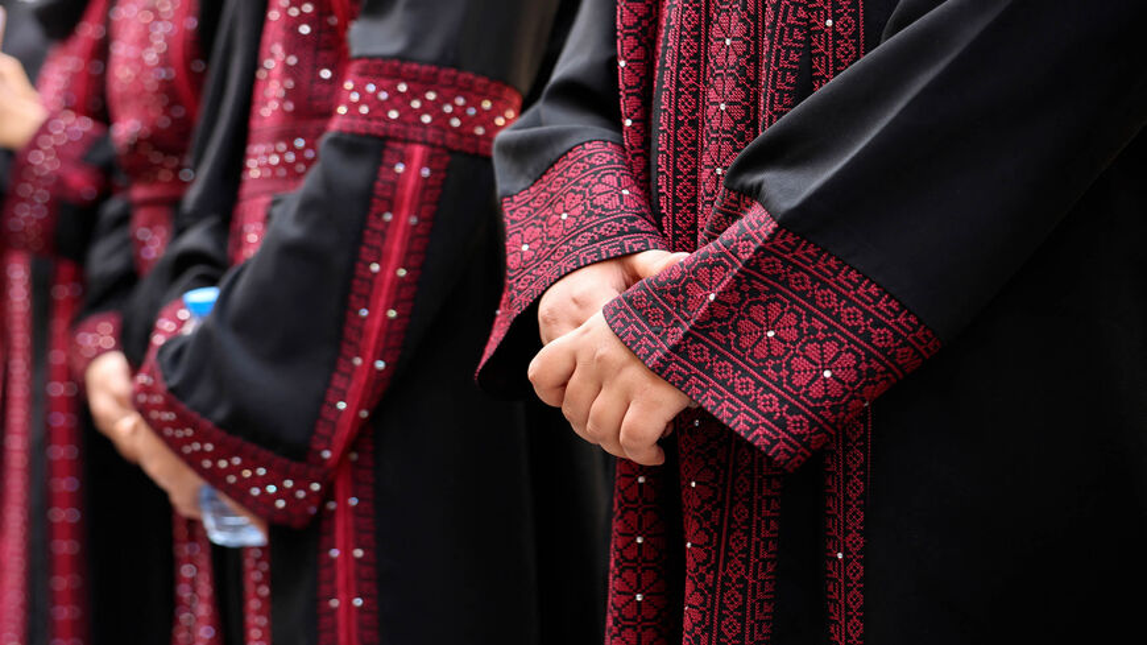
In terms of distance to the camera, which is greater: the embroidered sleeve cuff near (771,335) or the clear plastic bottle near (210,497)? the clear plastic bottle
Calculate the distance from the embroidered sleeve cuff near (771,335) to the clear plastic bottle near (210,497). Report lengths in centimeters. 58.6 cm
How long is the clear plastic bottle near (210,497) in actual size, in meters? 0.201 m
